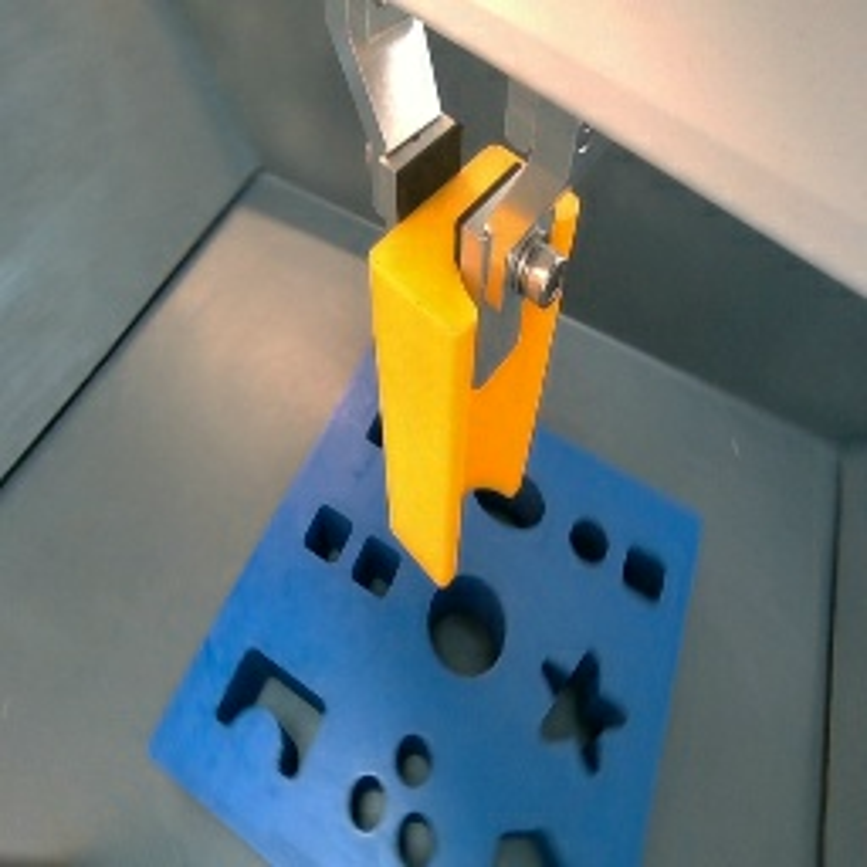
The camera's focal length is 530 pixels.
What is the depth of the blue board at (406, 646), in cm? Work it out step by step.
Actual span ≈ 22.9 cm
Edges: (241, 582), (657, 745)
Span in the image = √((657 − 241)² + (745 − 582)²) = 447 px
Distance from the camera = focal length × actual span / span in the image = 530 × 22.9 / 447 = 27.2 cm
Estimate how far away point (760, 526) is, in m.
0.37
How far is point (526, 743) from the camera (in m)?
0.26
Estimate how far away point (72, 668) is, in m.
0.32
